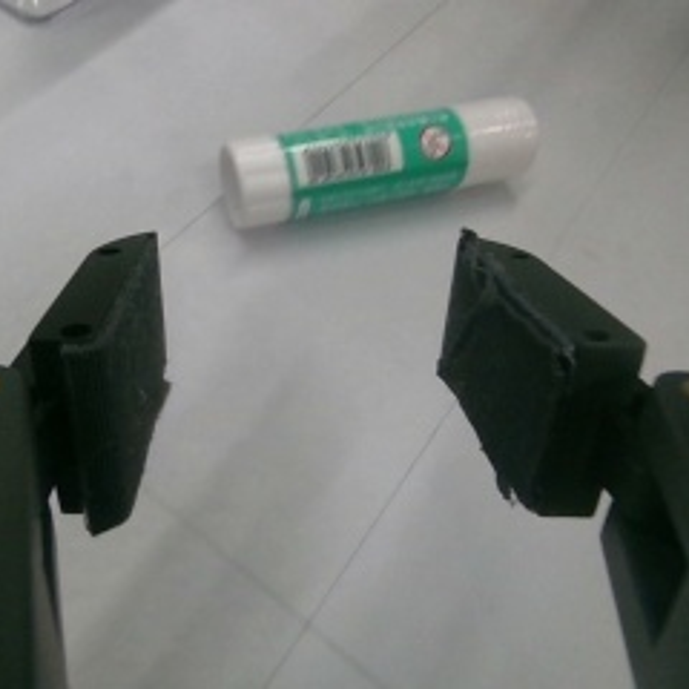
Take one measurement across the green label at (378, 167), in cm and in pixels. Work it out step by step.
True span: about 2.3 cm
Edges: (370, 121), (384, 200)
Span in pixels = sqrt((384 - 370)^2 + (200 - 121)^2) = 80 px
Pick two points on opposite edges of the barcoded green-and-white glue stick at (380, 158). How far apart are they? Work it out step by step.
True span: about 2.2 cm
Edges: (375, 122), (387, 199)
Span in pixels = sqrt((387 - 375)^2 + (199 - 122)^2) = 78 px
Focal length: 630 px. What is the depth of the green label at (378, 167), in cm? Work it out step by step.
Depth = focal length * true span / span in pixels = 630 * 2.3 / 80 = 18.1 cm
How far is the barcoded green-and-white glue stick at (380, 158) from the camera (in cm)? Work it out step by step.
Depth = focal length * true span / span in pixels = 630 * 2.2 / 78 = 17.8 cm
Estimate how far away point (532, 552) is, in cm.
14.8
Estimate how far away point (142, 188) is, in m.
0.19
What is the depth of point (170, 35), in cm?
23.0
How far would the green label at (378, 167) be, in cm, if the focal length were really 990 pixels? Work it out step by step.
Depth = focal length * true span / span in pixels = 990 * 2.3 / 80 = 28.5 cm
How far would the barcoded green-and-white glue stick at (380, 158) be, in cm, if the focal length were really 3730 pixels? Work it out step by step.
Depth = focal length * true span / span in pixels = 3730 * 2.2 / 78 = 105.2 cm
